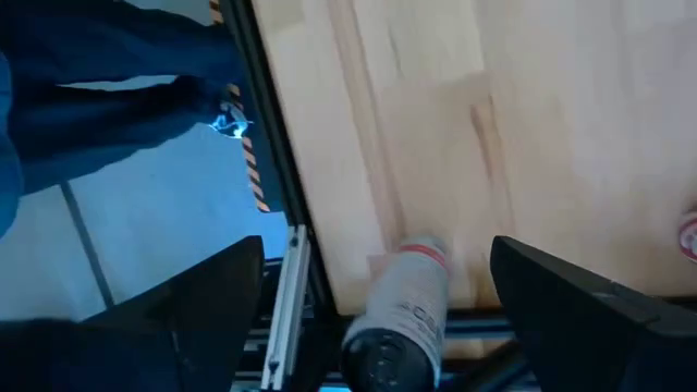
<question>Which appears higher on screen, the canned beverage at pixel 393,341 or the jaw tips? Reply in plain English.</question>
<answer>The jaw tips are higher in the photo.</answer>
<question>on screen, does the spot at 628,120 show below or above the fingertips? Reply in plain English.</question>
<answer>The spot at 628,120 appears above the fingertips in the picture.</answer>
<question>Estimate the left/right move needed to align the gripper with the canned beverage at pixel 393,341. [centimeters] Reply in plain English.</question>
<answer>To line the gripper up with the canned beverage at pixel 393,341, it needs to move 1.4cm right.</answer>
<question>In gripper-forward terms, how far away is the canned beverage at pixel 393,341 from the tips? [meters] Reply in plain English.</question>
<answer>Depth-wise, along the approach, the canned beverage at pixel 393,341 lies in front of the fingers by 0.057m.</answer>
